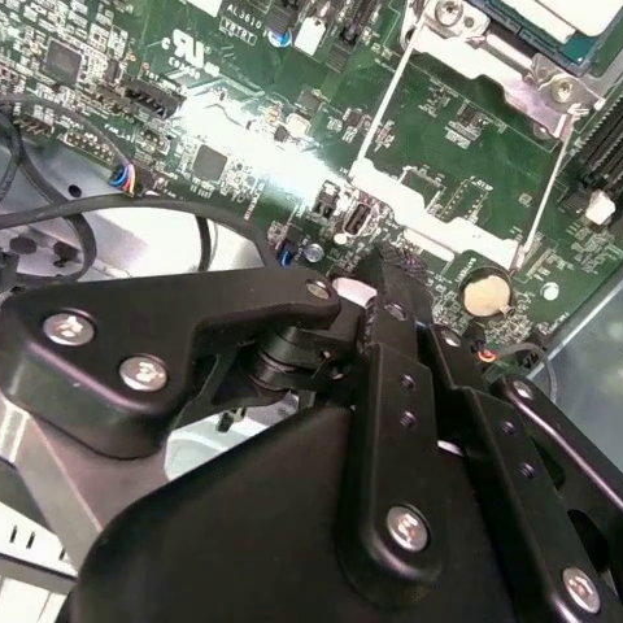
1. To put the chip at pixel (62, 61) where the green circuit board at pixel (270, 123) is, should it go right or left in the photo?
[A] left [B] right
B
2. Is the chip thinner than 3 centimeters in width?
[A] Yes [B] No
A
